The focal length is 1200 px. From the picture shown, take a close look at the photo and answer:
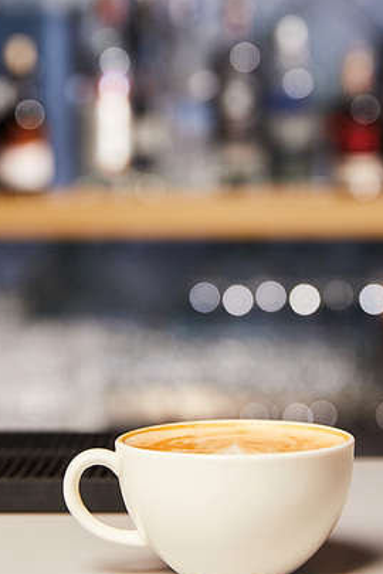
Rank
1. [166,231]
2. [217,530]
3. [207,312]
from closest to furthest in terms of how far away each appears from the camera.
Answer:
[217,530]
[166,231]
[207,312]

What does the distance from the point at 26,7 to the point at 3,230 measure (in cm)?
51

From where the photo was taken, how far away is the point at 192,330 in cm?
214

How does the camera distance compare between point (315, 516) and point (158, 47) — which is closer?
point (315, 516)

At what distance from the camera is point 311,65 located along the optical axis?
2097 millimetres

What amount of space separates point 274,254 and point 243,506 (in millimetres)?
1601

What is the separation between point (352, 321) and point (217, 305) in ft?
0.79

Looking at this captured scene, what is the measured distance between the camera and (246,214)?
5.84ft

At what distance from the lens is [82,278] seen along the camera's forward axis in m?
2.17

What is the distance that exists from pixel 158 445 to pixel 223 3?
5.25ft

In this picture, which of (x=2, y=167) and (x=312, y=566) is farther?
(x=2, y=167)

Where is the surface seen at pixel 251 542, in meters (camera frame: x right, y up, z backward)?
(0.03, -0.12, -0.56)

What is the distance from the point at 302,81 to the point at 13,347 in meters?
0.67

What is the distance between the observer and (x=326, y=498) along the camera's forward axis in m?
0.57

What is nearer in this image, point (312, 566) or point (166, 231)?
point (312, 566)

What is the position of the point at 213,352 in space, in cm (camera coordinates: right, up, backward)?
(4, -11, -204)

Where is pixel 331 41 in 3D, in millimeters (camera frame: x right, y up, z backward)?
(248, 435, -2100)

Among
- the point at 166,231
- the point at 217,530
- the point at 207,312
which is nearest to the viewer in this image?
the point at 217,530

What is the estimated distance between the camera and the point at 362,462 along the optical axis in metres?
0.92

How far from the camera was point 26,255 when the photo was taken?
2.18 m

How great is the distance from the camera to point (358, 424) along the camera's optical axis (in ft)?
6.20

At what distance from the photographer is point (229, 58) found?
206cm

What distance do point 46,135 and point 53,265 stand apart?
30 cm
